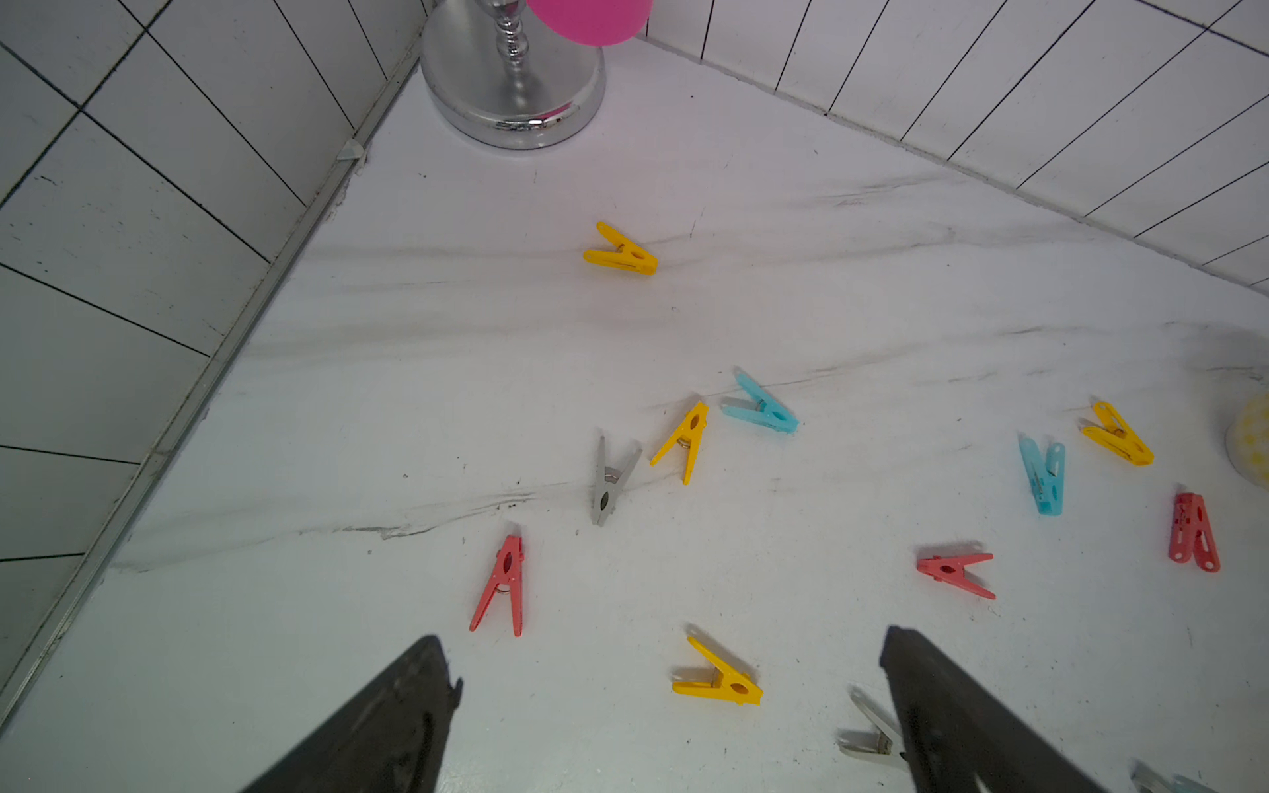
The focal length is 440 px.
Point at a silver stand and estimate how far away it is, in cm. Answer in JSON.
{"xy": [512, 104], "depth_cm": 35.6}
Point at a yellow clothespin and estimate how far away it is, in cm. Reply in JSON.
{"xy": [724, 678], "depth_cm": 27.9}
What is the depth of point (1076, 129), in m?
0.385
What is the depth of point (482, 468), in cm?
30.0
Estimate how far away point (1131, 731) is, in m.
0.316
